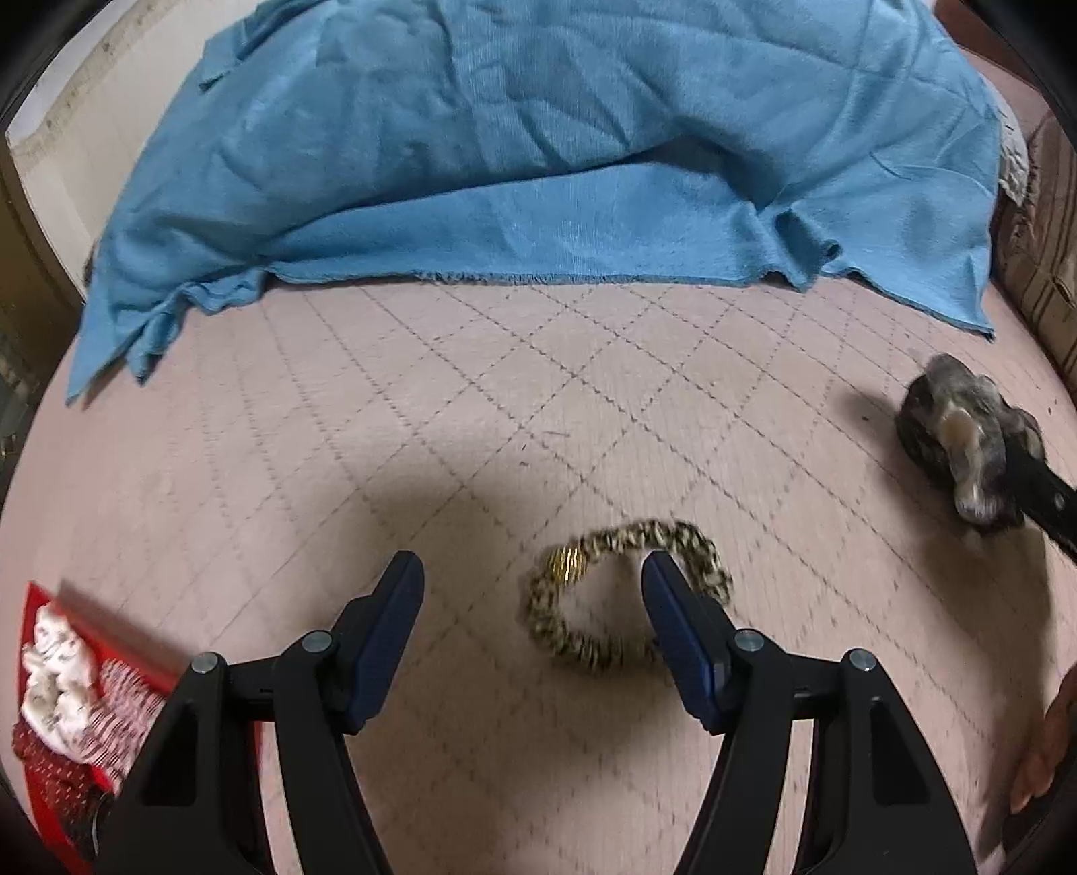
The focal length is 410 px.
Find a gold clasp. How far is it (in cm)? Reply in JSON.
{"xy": [569, 565], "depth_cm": 13.0}
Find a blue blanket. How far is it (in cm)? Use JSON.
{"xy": [539, 149], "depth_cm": 21.2}
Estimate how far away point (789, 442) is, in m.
0.154
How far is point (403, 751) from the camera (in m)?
0.106
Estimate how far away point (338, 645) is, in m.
0.072
